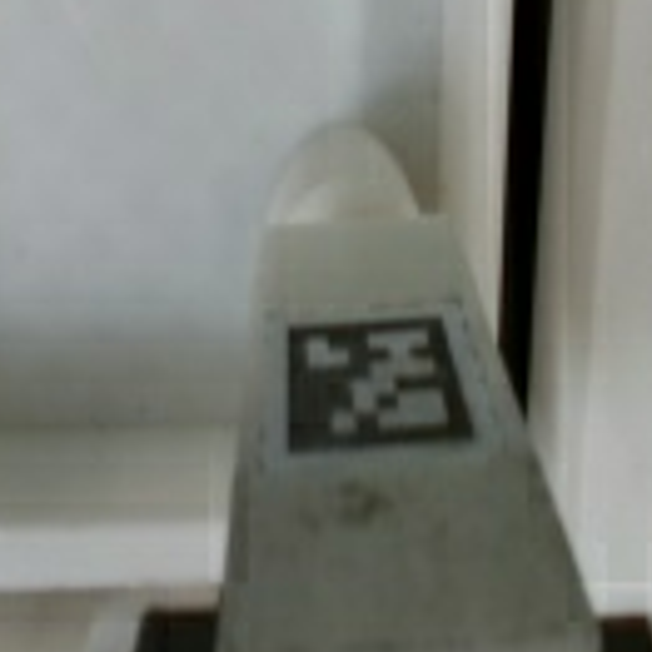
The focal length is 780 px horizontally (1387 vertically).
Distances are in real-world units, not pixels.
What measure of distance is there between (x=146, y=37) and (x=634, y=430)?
0.099 meters

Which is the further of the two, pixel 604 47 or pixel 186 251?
pixel 186 251

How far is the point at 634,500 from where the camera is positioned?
14.3cm

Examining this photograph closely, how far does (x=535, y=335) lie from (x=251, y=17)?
0.221 feet

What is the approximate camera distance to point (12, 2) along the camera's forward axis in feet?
0.480

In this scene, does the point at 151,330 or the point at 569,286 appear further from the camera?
the point at 151,330

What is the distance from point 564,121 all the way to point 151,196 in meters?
0.079

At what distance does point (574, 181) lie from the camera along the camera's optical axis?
0.134 meters

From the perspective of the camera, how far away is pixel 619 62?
0.129 metres

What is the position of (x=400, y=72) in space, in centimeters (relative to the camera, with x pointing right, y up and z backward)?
(1.5, 2.8, -15.3)

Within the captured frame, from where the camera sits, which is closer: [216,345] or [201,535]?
[201,535]

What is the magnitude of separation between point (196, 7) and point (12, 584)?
67 millimetres

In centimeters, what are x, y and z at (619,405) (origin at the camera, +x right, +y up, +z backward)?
(5.2, -0.8, -14.0)

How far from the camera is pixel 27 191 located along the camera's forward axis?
152 millimetres

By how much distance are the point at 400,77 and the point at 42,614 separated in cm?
8.7

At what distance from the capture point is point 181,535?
0.453 feet

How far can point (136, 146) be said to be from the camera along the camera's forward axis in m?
0.152

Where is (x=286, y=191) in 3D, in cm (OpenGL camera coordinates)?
(-0.8, 1.4, -14.9)

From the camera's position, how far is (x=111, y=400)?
0.160 meters

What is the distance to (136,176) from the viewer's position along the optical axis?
0.153 m
